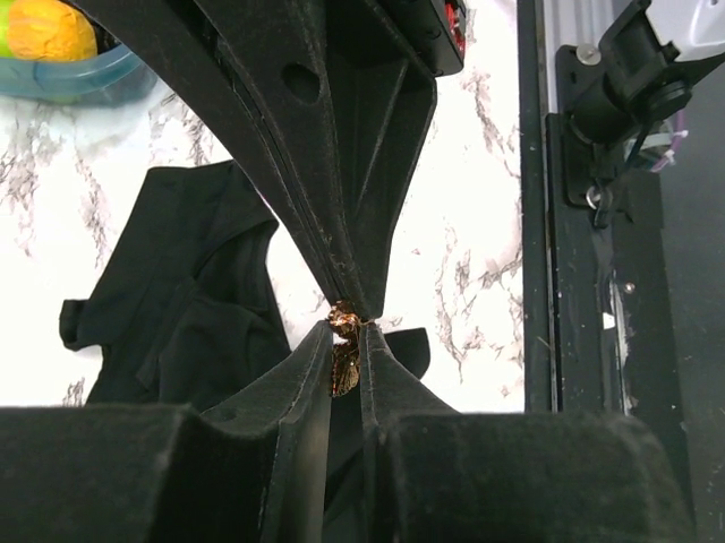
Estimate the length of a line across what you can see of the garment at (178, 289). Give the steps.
Actual size ≈ 15.8 cm
Edges: (72, 300), (269, 280)
Size in the image = sqrt((269 - 72)^2 + (300 - 280)^2) = 198 px
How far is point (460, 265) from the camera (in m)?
0.42
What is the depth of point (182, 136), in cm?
41.3
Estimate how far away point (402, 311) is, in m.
0.41
